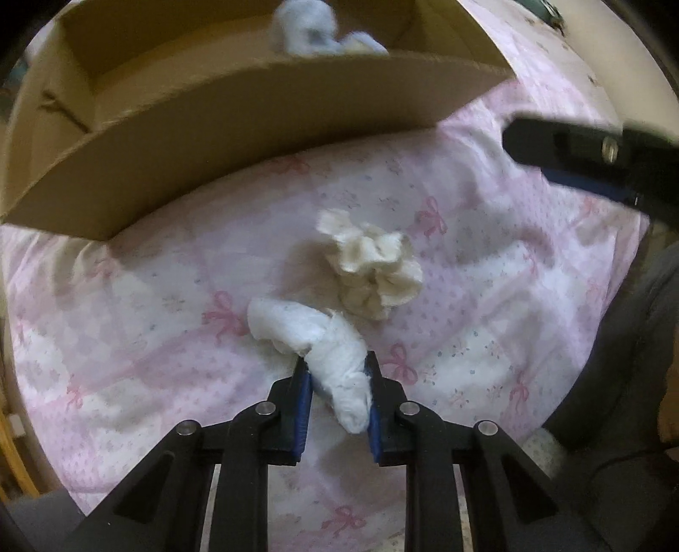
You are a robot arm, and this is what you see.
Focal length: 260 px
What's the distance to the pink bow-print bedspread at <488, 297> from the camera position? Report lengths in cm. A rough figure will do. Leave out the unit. 14
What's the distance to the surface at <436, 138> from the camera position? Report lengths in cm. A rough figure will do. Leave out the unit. 16
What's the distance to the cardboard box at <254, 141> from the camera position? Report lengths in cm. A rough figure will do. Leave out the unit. 12
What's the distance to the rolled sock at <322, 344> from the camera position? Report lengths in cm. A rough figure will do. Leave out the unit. 10
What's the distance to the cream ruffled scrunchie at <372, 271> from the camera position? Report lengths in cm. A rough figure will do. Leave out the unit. 11
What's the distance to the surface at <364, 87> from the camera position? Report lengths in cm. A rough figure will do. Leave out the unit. 10
